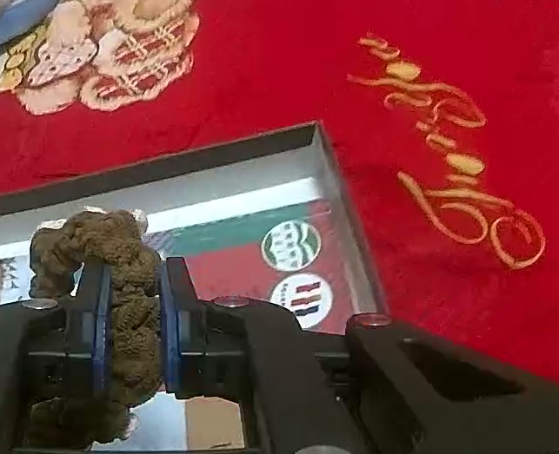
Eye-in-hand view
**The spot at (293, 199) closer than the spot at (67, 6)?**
Yes.

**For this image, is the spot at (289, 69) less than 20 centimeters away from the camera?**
No.

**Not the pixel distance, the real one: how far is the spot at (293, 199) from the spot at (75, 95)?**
That's roughly 19.1 centimeters.

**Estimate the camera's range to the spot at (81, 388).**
That's 9.3 centimeters.

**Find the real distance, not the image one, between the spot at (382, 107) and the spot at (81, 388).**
31.9 centimeters or so.

